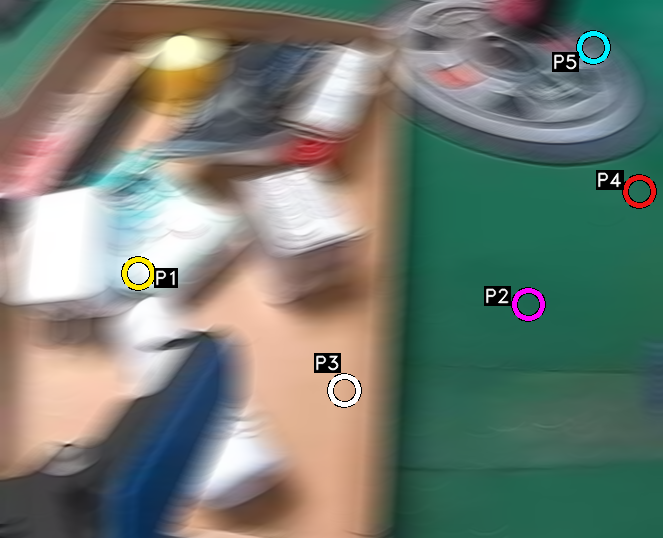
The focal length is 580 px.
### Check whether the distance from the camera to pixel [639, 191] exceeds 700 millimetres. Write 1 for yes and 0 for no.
0

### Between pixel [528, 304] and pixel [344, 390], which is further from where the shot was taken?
pixel [528, 304]

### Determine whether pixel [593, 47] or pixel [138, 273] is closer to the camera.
pixel [138, 273]

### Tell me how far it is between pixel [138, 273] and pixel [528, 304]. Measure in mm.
179

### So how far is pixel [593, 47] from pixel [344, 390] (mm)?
373

